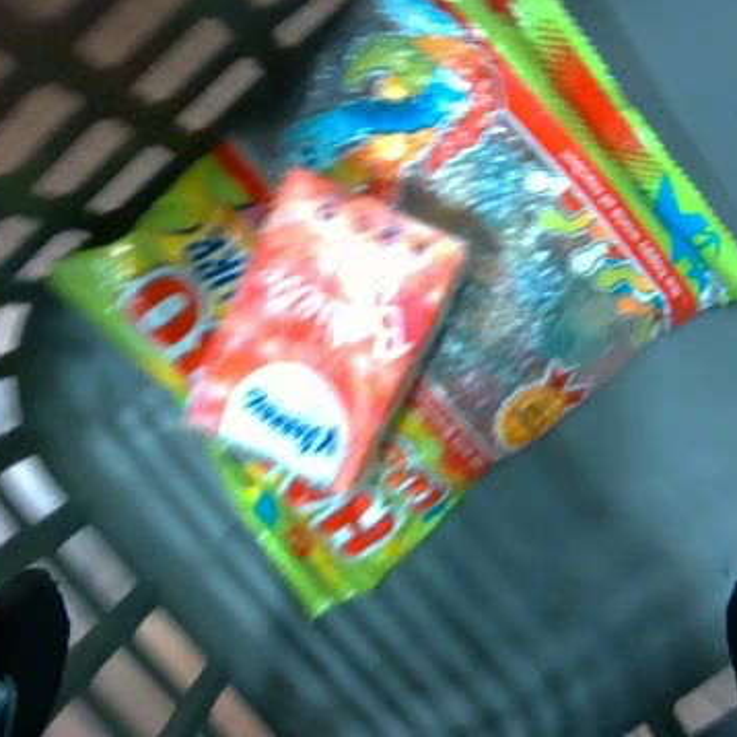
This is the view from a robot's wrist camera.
Looking down the gripper's axis, how far ahead of the tips is the pink packet at x=351, y=281?
(a) 3.8 inches
(b) 2.5 inches

(a)

wrist camera vertical offset from the gripper's centerline to the pink packet at x=351, y=281

0.6 inches up

How far should you strafe to line up with the pink packet at x=351, y=281?

0.5 inches to the left

